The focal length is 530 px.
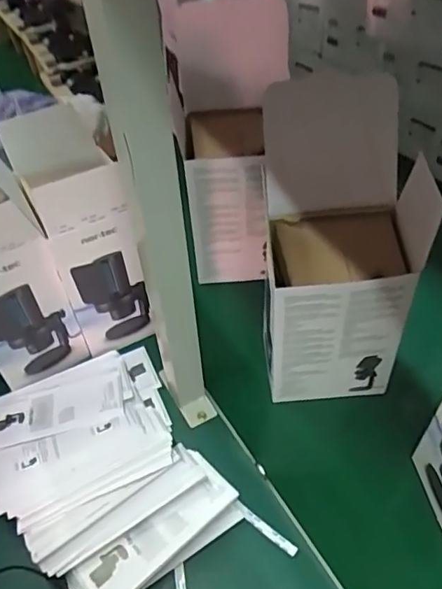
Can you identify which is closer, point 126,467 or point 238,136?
point 126,467

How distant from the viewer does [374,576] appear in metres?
0.698

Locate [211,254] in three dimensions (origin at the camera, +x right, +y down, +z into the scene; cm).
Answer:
(-1.4, -6.0, 80.6)

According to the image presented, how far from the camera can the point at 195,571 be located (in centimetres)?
56.9

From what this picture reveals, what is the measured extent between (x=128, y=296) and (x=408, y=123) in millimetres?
599

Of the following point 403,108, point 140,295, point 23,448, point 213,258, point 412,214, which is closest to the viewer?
point 412,214

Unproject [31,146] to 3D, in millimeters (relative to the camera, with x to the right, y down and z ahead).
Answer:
(-247, -193, 697)

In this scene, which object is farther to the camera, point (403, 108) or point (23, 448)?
point (403, 108)

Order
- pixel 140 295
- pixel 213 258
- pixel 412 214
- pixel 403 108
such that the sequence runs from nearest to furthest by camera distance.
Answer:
pixel 412 214
pixel 140 295
pixel 213 258
pixel 403 108

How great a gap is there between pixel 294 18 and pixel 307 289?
71.9 cm

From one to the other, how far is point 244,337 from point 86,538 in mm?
409

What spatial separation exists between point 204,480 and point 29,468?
20.3 centimetres

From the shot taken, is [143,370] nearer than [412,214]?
No

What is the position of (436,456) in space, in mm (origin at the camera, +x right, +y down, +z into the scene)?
(236, 178, 583)

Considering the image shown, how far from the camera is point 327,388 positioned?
686mm

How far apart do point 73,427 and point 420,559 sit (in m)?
0.472

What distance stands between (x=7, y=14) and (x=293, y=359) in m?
1.189

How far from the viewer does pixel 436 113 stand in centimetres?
88.9

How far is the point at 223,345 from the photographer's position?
2.880ft

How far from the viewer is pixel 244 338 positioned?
0.871 m

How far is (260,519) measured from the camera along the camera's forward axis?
0.595m

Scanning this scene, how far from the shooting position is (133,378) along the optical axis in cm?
72.9

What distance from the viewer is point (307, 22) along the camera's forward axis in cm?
105.2
